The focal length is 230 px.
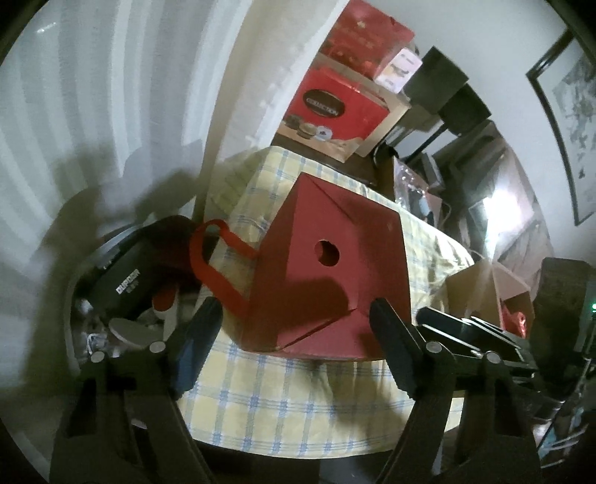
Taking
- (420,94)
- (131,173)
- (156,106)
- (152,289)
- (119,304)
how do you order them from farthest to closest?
(420,94)
(152,289)
(119,304)
(131,173)
(156,106)

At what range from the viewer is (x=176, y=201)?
1.341 feet

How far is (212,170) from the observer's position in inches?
16.56

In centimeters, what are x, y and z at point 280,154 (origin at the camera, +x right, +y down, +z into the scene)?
(-2.2, -12.9, 32.3)

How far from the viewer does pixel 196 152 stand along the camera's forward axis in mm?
322

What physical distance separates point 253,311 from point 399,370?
0.13m

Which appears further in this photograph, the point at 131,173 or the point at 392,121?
the point at 392,121

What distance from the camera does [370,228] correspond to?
159 mm

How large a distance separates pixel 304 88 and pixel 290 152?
0.28 metres

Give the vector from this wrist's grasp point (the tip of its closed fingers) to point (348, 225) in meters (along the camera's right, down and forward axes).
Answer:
(0.036, -0.046, 0.022)

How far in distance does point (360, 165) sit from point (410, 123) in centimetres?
49.0

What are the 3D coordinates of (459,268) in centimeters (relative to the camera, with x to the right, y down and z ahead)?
(36.4, 5.9, 41.6)

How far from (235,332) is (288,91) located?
1.014ft

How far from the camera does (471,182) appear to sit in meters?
0.76

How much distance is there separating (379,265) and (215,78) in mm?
265

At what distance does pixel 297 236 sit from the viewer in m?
0.13

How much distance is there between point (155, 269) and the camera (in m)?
0.38

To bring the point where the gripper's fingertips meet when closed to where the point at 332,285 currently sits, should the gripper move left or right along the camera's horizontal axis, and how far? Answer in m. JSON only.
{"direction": "right", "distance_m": 0.021}

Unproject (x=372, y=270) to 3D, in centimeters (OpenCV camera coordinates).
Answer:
(5.0, 1.9, 14.4)

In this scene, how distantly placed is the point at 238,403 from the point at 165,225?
1.203 ft

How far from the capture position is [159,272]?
379 mm

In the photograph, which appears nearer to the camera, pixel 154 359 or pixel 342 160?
pixel 154 359

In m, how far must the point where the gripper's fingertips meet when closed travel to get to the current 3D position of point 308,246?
0.03

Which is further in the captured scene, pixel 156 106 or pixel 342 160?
pixel 342 160

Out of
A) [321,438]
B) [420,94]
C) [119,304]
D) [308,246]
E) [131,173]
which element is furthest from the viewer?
[420,94]

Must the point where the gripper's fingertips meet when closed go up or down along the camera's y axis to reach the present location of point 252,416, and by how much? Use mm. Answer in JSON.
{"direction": "down", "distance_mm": 127}

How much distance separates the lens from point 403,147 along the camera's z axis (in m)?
1.01
